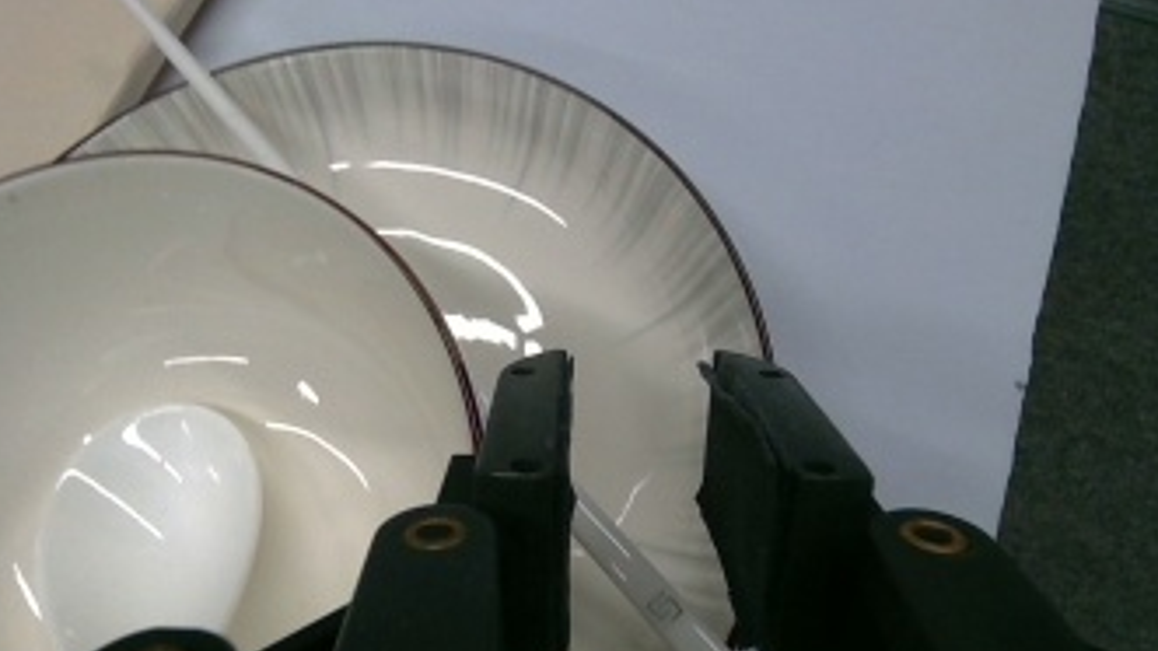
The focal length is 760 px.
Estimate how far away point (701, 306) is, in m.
0.159
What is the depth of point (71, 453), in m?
0.146
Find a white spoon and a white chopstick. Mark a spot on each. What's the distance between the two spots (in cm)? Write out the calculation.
White spoon: at (148, 537), depth ≈ 14.3 cm
White chopstick: at (648, 589), depth ≈ 14.2 cm
Difference across the image ≈ 9.5 cm
Depth difference = 14.3 - 14.2 = 0.1 cm
Total distance = √(difference across the image² + depth difference²) = √(9.5² + 0.1²) = 9.5 cm
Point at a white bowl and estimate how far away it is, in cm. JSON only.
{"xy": [127, 285], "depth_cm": 13.5}
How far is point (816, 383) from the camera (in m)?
0.181
